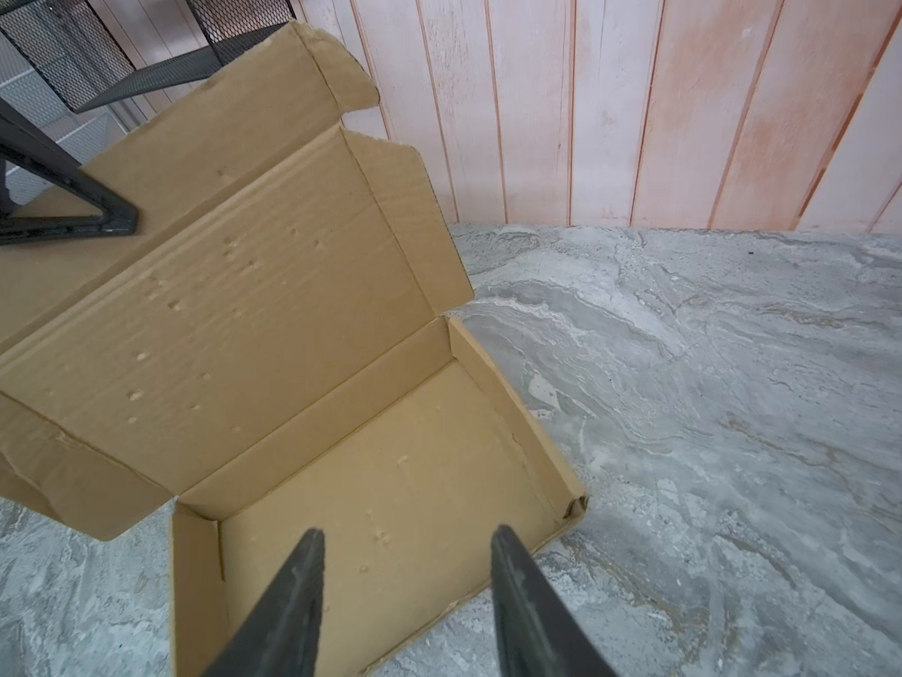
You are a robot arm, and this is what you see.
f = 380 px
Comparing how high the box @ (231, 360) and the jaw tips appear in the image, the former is higher.
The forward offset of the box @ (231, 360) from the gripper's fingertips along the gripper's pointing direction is 17.4cm.
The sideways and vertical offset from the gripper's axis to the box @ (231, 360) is 12.2cm to the left and 5.3cm down.
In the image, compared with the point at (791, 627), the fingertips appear higher.
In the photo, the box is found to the left of the gripper.
